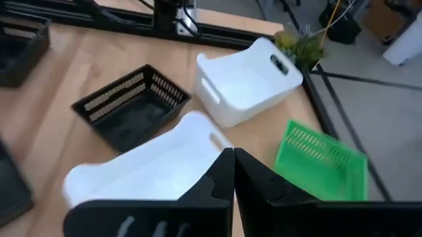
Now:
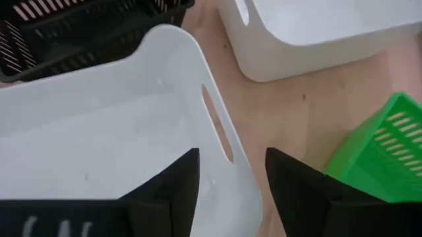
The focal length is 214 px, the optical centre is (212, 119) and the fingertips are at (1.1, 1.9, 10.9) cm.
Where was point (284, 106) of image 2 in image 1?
[245, 137]
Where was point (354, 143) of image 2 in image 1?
[278, 145]
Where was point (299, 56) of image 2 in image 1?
[247, 112]
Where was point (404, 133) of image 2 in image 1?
[298, 136]
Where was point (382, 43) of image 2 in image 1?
[282, 97]
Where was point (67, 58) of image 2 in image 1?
[137, 137]
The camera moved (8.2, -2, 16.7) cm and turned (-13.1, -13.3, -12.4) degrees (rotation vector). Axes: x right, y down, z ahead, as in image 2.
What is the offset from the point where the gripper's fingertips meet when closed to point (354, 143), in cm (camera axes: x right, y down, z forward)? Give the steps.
Same point in image 1: (278, 145)
Lens distortion: small, but there's too little parallax to triangulate reliably
Depth by eye ≈ 16.9 cm
Right of the camera ≈ 11.4 cm
Down from the camera ≈ 2.0 cm
Offset = (right, down, depth) − fingertips = (11.4, 2.0, 16.9) − (1.1, 1.9, 10.9) = (10.3, 0.1, 6.0) cm
Would closing now pinch that exact spot? no
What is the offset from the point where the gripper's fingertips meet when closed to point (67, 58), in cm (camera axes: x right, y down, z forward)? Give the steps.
Same point in image 1: (137, 137)
Lens distortion: small
Corrected for the turn = (137, 137) rotated by (13.1, 13.3, 12.4) degrees = (192, 78)
Parallax in x = 192 − 67 = 125 px
Pixels from centre = 192 − 212 = -20 px
Depth = (focal length × move right − pixels from centre × move ahead) / parallax = (214 × 8.2 − (-20) × 16.7) / 125 = (1754.8 − (-334)) / 125 = 2088.8 / 125 = 16.7 cm
Right of the camera ≈ -11.5 cm
Down from the camera ≈ -4.8 cm
Offset = (right, down, depth) − fingertips = (-11.5, -4.8, 16.7) − (1.1, 1.9, 10.9) = (-12.6, -6.7, 5.8) cm
Would closing now pinch that exact spot? no
